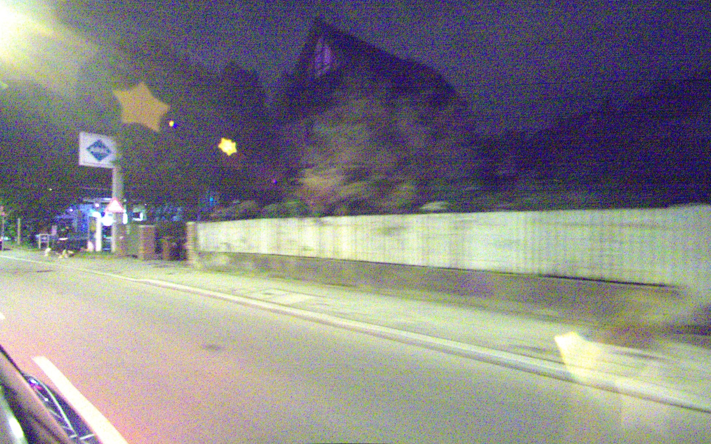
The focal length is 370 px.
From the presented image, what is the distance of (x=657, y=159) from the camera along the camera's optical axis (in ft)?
37.4

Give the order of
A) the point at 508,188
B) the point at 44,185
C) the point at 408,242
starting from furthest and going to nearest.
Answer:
1. the point at 44,185
2. the point at 408,242
3. the point at 508,188

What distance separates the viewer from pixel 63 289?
9205 mm

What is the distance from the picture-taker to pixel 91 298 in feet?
26.3

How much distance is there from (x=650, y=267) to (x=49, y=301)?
1048 cm

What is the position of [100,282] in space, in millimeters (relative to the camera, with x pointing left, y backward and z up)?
(7085, -10478, -1703)

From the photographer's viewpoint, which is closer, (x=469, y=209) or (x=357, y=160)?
(x=469, y=209)

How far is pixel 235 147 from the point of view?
30010 millimetres

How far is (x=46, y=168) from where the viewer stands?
1071 inches

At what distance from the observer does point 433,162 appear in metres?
8.46

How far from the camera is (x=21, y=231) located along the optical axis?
32.1m

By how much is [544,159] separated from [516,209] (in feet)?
77.9

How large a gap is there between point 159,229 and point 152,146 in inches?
171

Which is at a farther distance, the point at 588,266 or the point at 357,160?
the point at 357,160

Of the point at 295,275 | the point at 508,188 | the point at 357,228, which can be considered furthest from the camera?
the point at 295,275

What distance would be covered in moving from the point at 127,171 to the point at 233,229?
10450 mm

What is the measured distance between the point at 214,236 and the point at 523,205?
9.14 m

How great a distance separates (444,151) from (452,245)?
243cm

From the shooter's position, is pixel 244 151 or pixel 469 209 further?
pixel 244 151

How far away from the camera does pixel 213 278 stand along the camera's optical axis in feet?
32.4

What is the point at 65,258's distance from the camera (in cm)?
1962

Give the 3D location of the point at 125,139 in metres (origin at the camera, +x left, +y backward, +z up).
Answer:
(11.40, -18.73, 4.03)

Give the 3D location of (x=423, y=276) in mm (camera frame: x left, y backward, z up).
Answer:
(-1326, -6710, -977)
